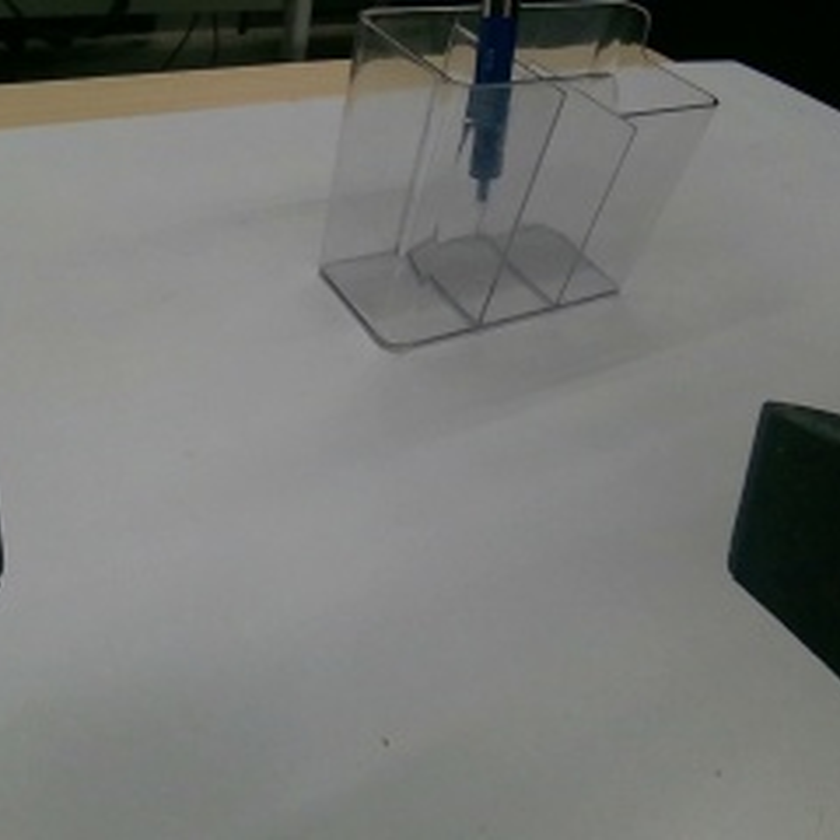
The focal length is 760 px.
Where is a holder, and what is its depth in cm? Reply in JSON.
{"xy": [519, 166], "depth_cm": 25.0}
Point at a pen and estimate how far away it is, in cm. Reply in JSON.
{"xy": [484, 106], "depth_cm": 22.6}
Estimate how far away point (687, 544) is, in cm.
24.0
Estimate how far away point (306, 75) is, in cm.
51.0
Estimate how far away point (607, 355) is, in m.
0.303
